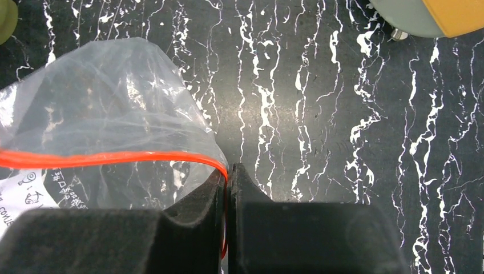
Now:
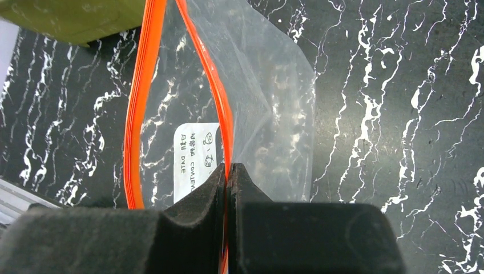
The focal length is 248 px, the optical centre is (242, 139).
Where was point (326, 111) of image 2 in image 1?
[228, 107]
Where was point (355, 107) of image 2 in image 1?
[252, 98]
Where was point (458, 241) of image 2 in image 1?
[349, 189]
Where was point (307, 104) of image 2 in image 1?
[209, 104]
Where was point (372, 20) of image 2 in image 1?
[249, 16]
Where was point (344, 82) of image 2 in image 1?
[238, 77]
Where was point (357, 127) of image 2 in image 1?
[257, 116]
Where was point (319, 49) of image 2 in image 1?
[208, 48]
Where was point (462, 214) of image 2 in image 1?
[348, 167]
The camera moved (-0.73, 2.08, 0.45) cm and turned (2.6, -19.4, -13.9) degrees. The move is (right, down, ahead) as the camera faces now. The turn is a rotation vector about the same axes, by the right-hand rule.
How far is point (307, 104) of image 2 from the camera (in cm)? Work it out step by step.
Match in image 1: (209, 104)
Lens distortion: small
With the camera's turn undone = (209, 104) rotated by (-2.6, 19.4, 13.9) degrees = (301, 118)
Parallax in y = 118 - 104 = 14 px
Pixels from centre = 118 - 139 = -21 px
Depth = (focal length * move down - pixels from centre * move ahead) / parallax = (248 * 2.08 - (-21) * 0.45) / 14 = (515.84 - (-9.45)) / 14 = 525.29 / 14 = 37.5 cm
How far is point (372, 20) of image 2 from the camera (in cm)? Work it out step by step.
Match in image 1: (249, 16)
Lens distortion: small
With the camera's turn undone = (249, 16) rotated by (-2.6, 19.4, 13.9) degrees = (367, 36)
Parallax in y = 36 - 20 = 16 px
Pixels from centre = 36 - 139 = -103 px
Depth = (focal length * move down - pixels from centre * move ahead) / parallax = (248 * 2.08 - (-103) * 0.45) / 16 = (515.84 - (-46.35)) / 16 = 562.19 / 16 = 35.1 cm
